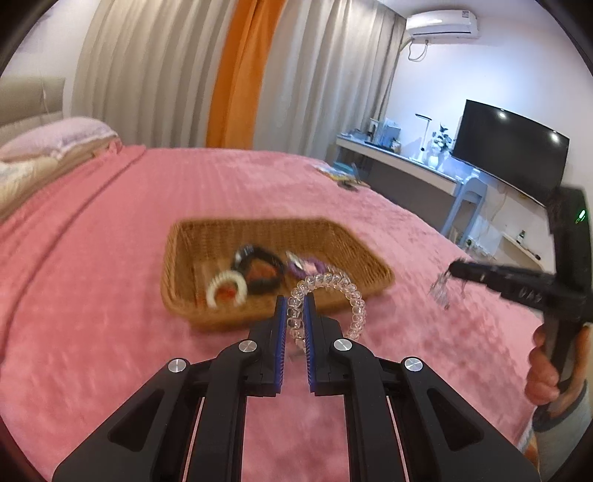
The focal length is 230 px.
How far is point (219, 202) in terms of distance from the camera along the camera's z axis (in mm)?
539

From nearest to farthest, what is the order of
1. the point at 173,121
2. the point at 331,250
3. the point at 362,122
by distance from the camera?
the point at 331,250, the point at 173,121, the point at 362,122

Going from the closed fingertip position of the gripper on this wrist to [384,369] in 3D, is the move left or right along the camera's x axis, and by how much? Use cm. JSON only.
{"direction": "right", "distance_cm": 3.2}

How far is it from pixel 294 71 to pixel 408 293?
210.7 centimetres

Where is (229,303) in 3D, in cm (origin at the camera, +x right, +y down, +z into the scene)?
(-8.1, 6.9, 26.1)

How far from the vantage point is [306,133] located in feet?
6.61

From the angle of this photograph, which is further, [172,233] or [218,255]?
[218,255]

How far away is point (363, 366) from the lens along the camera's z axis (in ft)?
0.22

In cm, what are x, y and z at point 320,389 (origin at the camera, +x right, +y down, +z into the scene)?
(0.8, 5.0, 6.7)

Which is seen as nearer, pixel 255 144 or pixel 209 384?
pixel 209 384

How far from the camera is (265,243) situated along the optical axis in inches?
14.57

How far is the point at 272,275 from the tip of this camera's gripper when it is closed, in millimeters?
153

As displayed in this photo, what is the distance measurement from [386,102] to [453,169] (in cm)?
114.7

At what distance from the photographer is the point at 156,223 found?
1.310 ft

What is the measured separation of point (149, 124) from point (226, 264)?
6.102 ft

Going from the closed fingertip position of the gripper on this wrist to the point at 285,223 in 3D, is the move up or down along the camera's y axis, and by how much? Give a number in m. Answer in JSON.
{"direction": "up", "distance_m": 0.072}

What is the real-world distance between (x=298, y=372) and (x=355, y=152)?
242.0cm

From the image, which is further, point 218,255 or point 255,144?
point 255,144

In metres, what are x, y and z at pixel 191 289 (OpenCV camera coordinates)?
(-0.133, 0.055, 0.265)

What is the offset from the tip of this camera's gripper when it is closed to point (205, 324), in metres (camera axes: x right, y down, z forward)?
(-0.096, 0.049, 0.087)

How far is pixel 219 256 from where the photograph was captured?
34.2 centimetres

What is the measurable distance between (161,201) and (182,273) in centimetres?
33.9

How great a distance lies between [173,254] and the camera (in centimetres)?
23.8

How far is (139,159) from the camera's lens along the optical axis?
0.84m

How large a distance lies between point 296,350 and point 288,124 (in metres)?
2.09

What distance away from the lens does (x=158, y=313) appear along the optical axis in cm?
22.9

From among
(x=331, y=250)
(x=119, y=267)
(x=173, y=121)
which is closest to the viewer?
(x=119, y=267)
